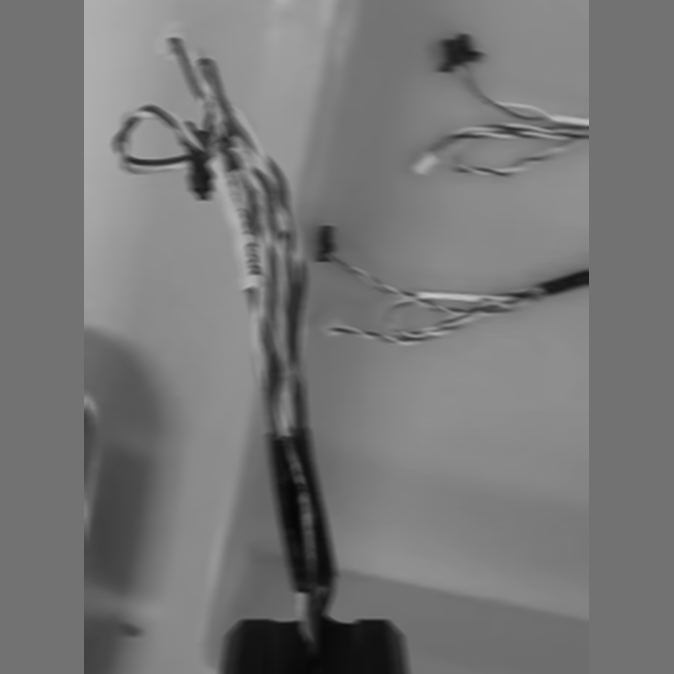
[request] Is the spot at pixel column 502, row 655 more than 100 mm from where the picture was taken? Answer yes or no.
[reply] yes
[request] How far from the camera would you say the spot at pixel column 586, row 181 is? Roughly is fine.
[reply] 265 mm
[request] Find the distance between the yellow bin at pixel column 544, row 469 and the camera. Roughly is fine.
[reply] 297 mm
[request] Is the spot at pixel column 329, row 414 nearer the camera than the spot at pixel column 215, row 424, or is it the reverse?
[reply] the spot at pixel column 215, row 424
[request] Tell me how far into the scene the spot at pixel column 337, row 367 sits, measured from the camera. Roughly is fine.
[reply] 287 mm
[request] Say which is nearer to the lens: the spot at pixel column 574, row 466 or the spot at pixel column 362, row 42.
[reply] the spot at pixel column 362, row 42
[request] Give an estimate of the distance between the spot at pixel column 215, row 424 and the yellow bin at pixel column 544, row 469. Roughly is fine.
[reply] 139 mm
